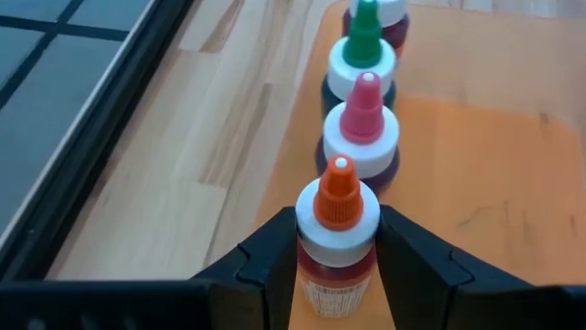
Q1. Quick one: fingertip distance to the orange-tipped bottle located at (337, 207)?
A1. Estimated at 2.1 centimetres.

